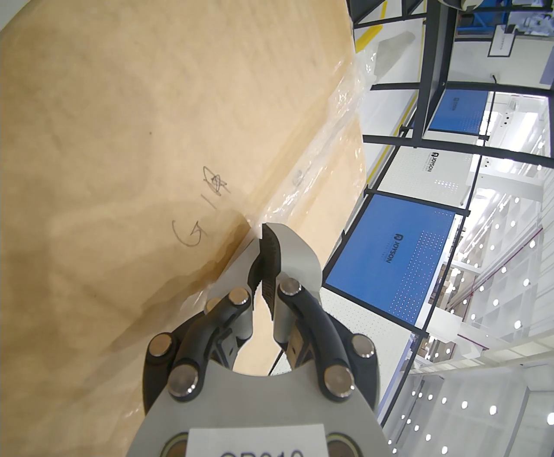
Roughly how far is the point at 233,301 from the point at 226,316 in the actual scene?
0.006 metres

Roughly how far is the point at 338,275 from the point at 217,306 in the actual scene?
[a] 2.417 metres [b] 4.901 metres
a

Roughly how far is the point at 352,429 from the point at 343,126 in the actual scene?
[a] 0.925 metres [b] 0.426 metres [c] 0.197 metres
c

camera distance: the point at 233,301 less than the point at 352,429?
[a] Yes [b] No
b

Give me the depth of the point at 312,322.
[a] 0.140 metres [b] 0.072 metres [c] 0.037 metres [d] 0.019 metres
b

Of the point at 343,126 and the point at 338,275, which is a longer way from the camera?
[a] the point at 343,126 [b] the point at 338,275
b

